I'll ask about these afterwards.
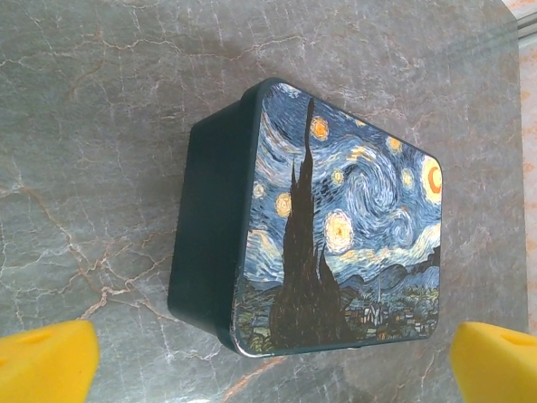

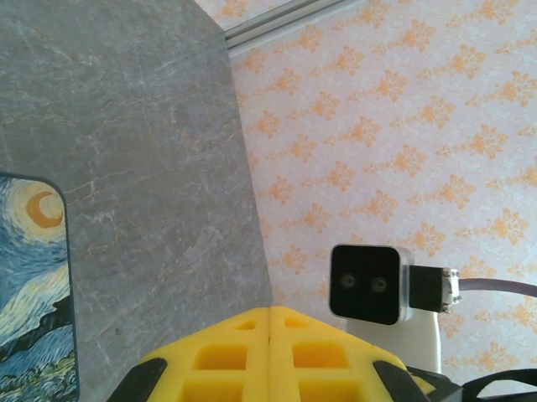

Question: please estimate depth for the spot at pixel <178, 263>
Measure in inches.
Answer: 15.1 inches.

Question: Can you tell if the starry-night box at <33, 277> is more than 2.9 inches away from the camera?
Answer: Yes.

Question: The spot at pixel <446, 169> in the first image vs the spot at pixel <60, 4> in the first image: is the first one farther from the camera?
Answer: Yes.

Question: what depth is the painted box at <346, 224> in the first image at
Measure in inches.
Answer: 7.6 inches.

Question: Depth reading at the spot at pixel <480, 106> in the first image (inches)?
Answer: 20.1 inches.

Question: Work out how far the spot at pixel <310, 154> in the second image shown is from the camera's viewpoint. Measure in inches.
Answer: 25.7 inches.

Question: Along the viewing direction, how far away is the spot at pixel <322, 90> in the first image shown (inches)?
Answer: 11.8 inches.

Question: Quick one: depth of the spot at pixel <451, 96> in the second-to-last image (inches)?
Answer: 17.9 inches.

